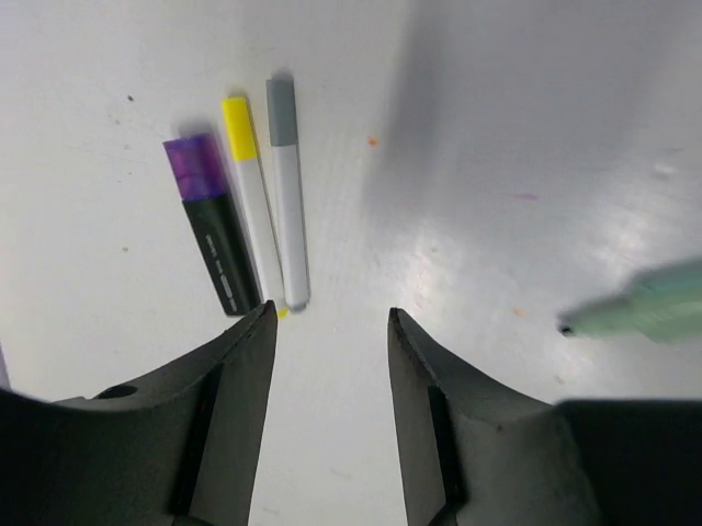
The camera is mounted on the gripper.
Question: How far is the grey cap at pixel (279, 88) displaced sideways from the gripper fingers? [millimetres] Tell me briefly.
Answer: It comes to 29mm left.

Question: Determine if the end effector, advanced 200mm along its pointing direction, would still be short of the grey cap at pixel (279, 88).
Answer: no

